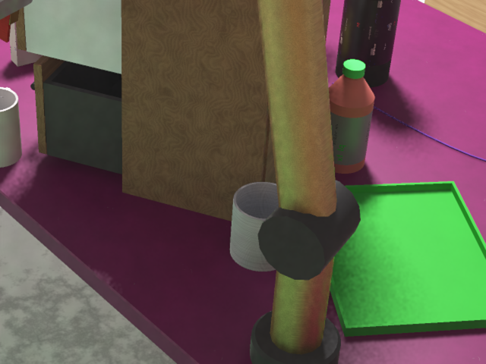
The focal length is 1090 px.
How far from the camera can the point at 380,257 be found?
140.6 centimetres

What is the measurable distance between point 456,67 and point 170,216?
634 millimetres

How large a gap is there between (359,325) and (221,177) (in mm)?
276

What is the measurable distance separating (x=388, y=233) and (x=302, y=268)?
14.04 inches

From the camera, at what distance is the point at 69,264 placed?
4.578ft

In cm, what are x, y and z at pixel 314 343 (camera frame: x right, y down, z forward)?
(7.9, 18.0, 120.9)

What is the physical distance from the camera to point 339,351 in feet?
4.02

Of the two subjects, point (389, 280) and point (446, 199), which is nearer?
point (389, 280)

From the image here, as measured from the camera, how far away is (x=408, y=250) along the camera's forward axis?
1.42 m

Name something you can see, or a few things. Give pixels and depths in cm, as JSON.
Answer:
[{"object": "mug", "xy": [9, 128], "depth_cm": 149.1}]

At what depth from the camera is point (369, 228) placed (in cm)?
145.3

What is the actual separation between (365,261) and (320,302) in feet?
0.79

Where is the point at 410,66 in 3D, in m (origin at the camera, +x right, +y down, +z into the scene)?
(0.280, -0.194, 1.820)

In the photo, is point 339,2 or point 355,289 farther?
point 339,2

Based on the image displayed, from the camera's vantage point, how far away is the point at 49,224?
1.42 metres

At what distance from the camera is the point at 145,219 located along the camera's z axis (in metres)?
1.45

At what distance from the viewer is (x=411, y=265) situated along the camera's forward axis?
1396mm

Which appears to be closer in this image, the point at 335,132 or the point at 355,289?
the point at 355,289
